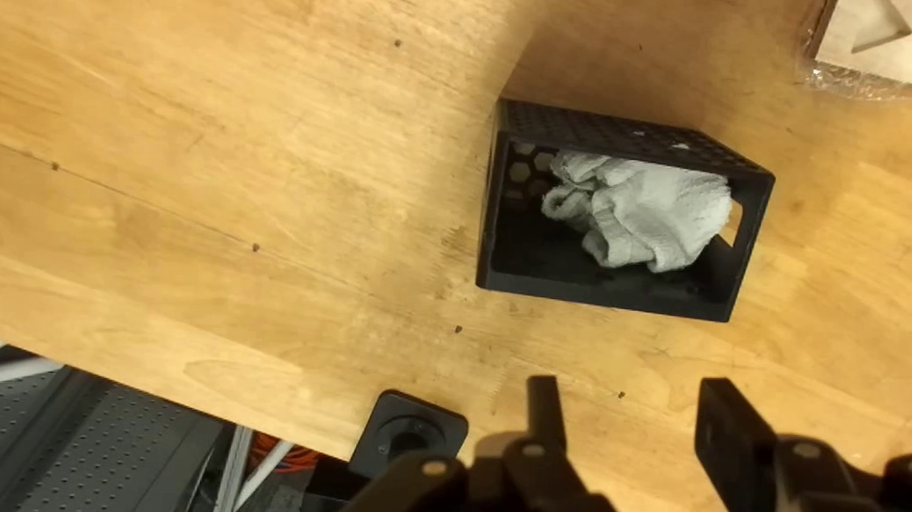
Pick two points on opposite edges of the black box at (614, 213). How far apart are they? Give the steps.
Physical size ≈ 13.6 cm
Endpoints: (486, 192), (755, 237)
Size in pixels = √((755 − 486)² + (237 − 192)²) = 273 px
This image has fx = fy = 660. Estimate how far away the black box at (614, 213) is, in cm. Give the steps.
Distance from the camera = focal length × physical size / size in pixels = 660 × 13.6 / 273 = 32.9 cm
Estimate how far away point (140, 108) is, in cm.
42.0
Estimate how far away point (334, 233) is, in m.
0.459
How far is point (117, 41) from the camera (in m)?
0.403
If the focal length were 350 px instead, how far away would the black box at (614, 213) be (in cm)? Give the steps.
Distance from the camera = focal length × physical size / size in pixels = 350 × 13.6 / 273 = 17.4 cm
